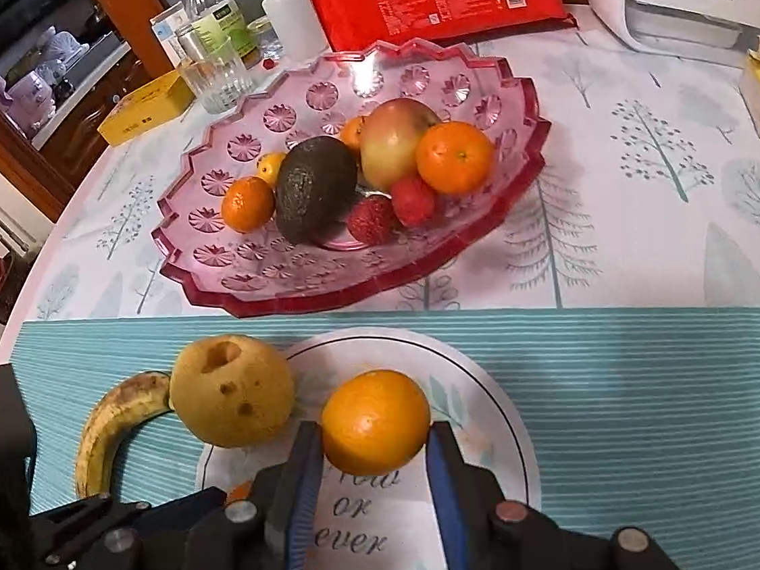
The apple located at 392,130 — depth? Round it. Use a full sentence. From the viewpoint of this photo, the apple located at 392,130 is 10 in away.
To grasp the avocado, what opening width is needed? Round it. Use a full sentence. Measured across, the avocado comes to 3 in.
What's the depth of the avocado in this frame? Round it. Use a full sentence. Looking through the camera, the avocado is about 10 in away.
What is the depth value of the banana? Round it. Use a full sentence. From the lens, the banana is about 10 in away.
